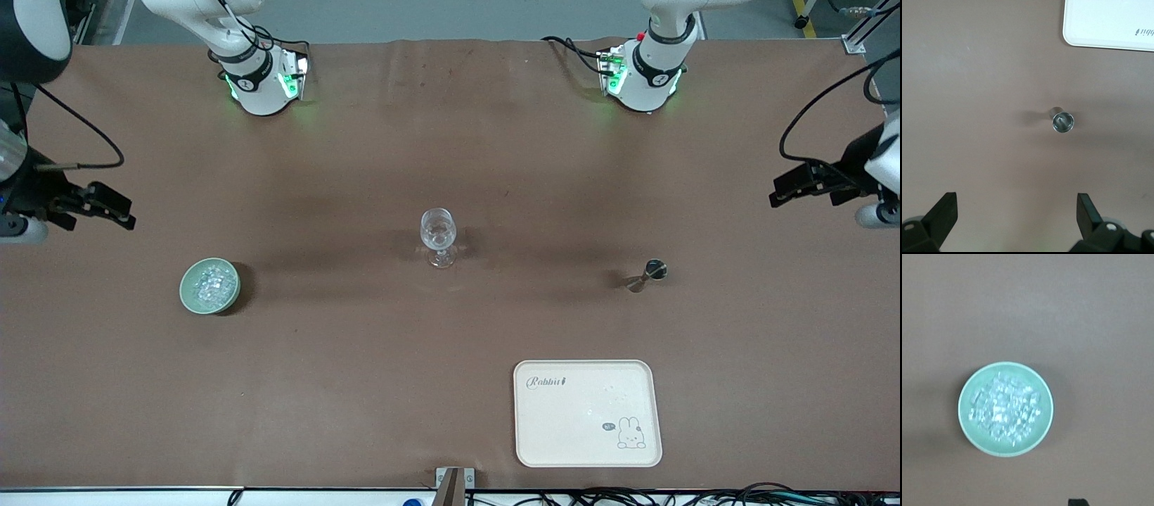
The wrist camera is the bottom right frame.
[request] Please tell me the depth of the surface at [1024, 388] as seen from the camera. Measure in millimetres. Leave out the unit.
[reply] 538
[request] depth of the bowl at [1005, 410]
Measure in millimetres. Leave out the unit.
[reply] 536
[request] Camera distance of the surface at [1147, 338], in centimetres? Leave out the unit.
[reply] 57.3
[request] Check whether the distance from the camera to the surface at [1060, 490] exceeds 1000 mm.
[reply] No.
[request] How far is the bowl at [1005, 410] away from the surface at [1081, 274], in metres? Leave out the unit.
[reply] 0.236
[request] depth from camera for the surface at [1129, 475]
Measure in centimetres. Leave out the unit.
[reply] 59.0
